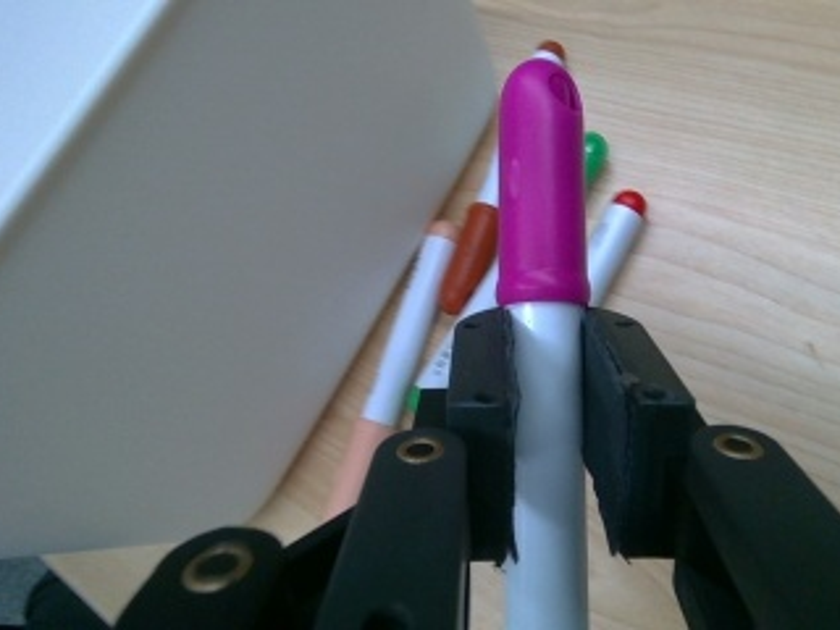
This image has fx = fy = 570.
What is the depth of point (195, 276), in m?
0.152
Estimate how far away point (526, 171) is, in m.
0.093
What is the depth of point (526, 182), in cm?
9.2
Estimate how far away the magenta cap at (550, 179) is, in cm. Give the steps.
Physical size ≈ 1.3 cm
Edges: (499, 181), (580, 179)
Size in pixels = √((580 − 499)² + (181 − 179)²) = 81 px
Distance = focal length × physical size / size in pixels = 570 × 1.3 / 81 = 9.1 cm
